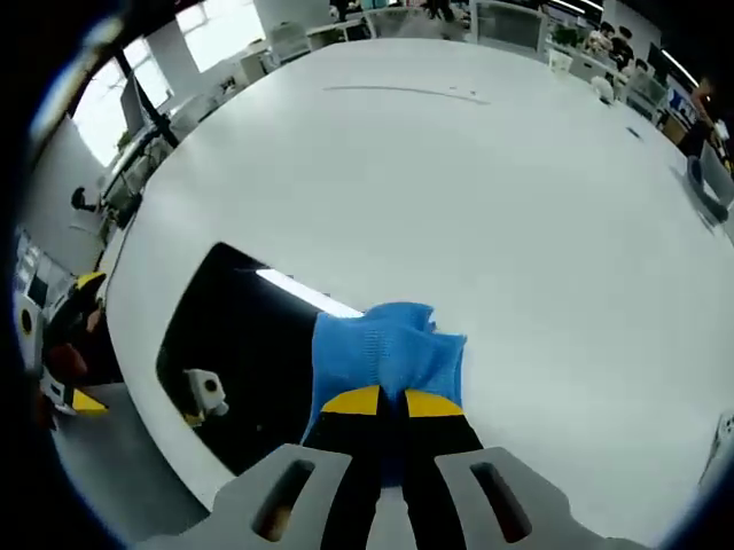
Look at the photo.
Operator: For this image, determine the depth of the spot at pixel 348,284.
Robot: The depth is 6.6in.
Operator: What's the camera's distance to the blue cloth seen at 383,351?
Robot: The depth is 4.4in.
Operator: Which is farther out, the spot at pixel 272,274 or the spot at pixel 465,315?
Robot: The spot at pixel 272,274 sits farther back.
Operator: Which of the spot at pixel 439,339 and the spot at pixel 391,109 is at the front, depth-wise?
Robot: Going with the spot at pixel 439,339.
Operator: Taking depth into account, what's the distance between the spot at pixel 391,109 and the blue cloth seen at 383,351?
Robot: Looks like 11.9in.
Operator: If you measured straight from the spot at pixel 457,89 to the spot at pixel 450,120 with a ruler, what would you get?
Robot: Just about 4.8in.
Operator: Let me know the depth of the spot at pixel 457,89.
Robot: It's 11.1in away.
